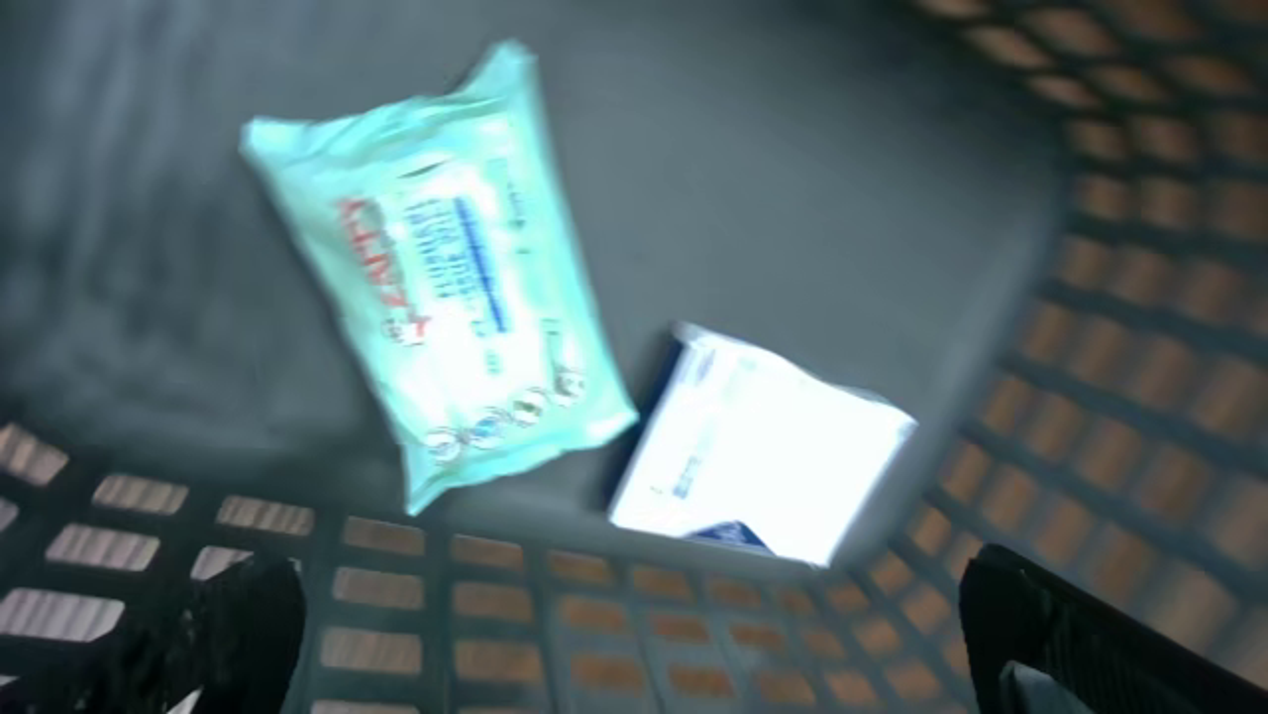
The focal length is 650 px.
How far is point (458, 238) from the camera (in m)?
0.187
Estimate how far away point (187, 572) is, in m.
0.170
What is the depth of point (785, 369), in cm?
22.9
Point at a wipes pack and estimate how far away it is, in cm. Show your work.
Position in the image: (411, 185)
Opposite edges: (387, 105), (501, 475)
Apparent size = √((501 - 387)² + (475 - 105)²) = 387 px
Physical size ≈ 11.7 cm
Distance = focal length × physical size / apparent size = 650 × 11.7 / 387 = 19.7 cm
